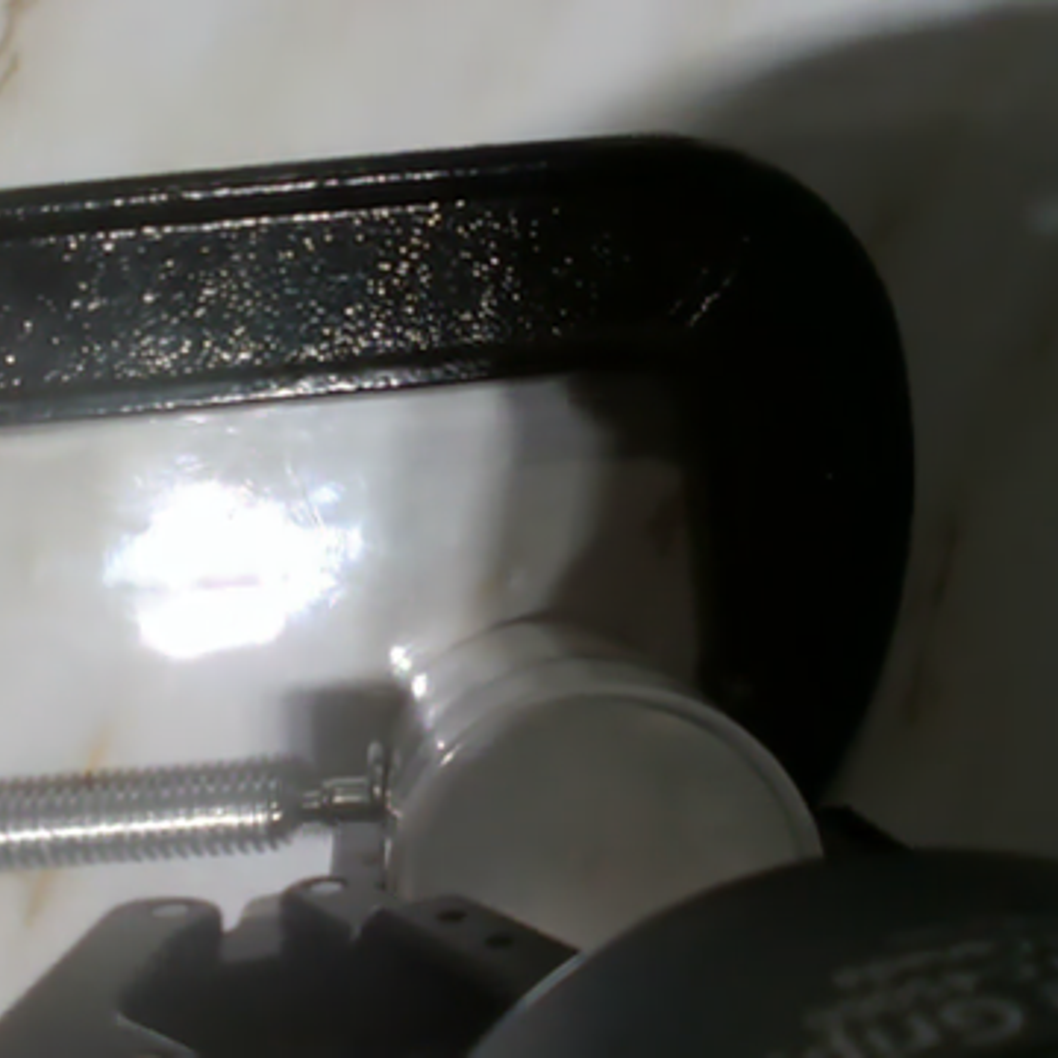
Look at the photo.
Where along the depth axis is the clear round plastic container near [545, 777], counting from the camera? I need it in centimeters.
20.0cm
